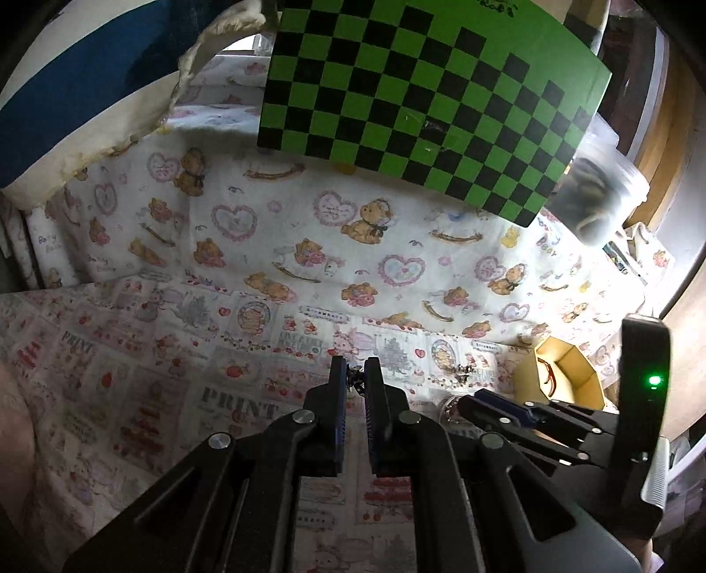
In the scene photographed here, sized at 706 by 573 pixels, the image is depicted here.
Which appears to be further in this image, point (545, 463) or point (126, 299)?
point (126, 299)

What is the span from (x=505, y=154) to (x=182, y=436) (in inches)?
10.08

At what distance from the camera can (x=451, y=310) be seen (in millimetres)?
243

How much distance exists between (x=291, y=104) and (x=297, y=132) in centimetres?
1.6

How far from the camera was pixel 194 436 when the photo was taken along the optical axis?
13.6 cm

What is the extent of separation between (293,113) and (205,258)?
0.146 m

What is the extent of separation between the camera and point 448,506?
4.3cm

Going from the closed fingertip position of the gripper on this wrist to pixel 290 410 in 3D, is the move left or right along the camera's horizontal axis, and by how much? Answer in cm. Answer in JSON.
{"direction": "left", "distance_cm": 4.1}

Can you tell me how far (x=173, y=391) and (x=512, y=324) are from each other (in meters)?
0.315

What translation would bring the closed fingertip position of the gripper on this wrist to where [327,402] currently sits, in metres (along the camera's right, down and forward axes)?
(-0.008, 0.003, -0.042)

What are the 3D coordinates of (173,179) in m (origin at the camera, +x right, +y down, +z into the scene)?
(-0.129, -0.084, 0.153)

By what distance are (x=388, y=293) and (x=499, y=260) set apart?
0.098 meters

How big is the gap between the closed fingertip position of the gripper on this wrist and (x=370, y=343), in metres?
0.102

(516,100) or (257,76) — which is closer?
(516,100)

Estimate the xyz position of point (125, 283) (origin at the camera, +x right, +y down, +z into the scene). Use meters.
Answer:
(-0.227, -0.011, 0.202)

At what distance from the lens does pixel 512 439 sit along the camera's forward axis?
0.118 m

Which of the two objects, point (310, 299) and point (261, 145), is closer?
point (261, 145)

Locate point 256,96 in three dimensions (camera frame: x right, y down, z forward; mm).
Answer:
(-88, -185, 191)

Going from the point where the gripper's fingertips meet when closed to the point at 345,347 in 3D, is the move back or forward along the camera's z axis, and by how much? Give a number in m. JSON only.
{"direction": "forward", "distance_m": 0.090}

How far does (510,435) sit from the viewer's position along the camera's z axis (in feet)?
0.395

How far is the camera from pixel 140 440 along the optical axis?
0.120m

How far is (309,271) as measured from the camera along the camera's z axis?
0.213 m

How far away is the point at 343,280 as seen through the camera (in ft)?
0.720

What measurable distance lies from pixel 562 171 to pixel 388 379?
199 millimetres

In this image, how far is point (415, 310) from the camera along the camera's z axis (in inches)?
9.67
